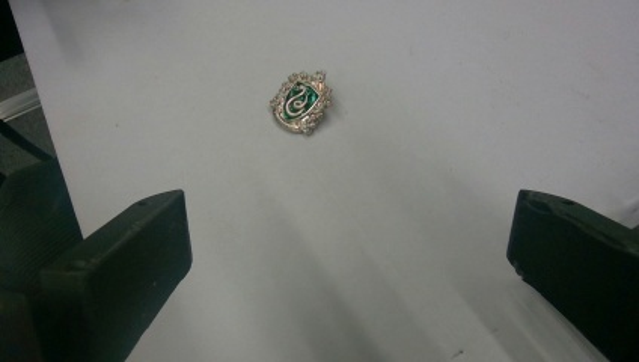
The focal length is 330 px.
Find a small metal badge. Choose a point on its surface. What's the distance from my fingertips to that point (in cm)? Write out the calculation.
Where the fingertips would meet: pixel (344, 199), depth: about 11.2 cm
Small metal badge: pixel (300, 101), depth: about 18.4 cm
Forward = object depth - fingertip depth = 18.4 - 11.2 = 7.2 cm
Right of the fingertips: about -1.9 cm
Down from the fingertips: about -5.1 cm
Total distance = sqrt(forward^2 + right^2 + down^2) = sqrt(7.2^2 + (-1.9)^2 + (-5.1)^2) = 9.0 cm
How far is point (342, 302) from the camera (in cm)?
14.5
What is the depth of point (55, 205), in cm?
23.9
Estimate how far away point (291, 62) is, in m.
0.216
